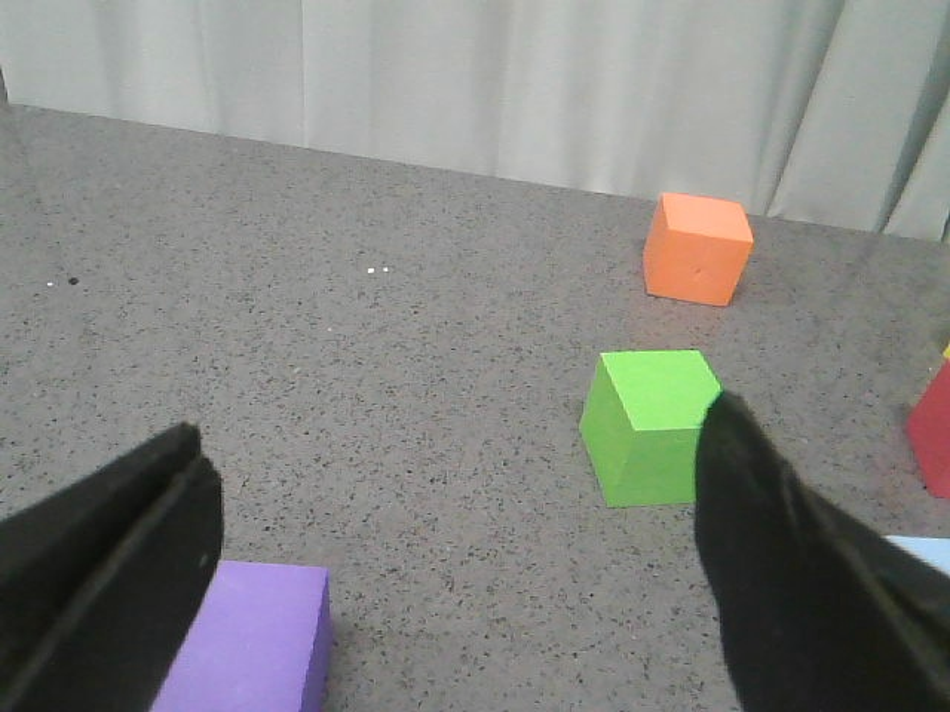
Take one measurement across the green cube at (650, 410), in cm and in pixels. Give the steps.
Real size: about 8.4 cm
Edge pixels: (650, 352), (650, 503)
Apparent size = 503 - 352 = 151 px
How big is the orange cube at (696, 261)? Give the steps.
Real size: about 8.2 cm
Edge pixels: (690, 299), (707, 197)
Apparent size = sqrt((707 - 690)^2 + (299 - 197)^2) = 103 px
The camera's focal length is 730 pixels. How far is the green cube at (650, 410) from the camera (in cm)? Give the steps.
Distance = focal length * real size / apparent size = 730 * 8.4 / 151 = 40.6 cm
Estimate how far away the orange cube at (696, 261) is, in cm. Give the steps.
Distance = focal length * real size / apparent size = 730 * 8.2 / 103 = 58.1 cm
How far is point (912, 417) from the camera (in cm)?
47.3
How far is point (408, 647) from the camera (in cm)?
33.1
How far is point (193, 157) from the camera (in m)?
0.662
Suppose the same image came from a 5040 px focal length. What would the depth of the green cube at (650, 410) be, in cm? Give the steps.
Distance = focal length * real size / apparent size = 5040 * 8.4 / 151 = 280.4 cm
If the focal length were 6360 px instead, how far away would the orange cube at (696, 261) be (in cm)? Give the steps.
Distance = focal length * real size / apparent size = 6360 * 8.2 / 103 = 506.3 cm
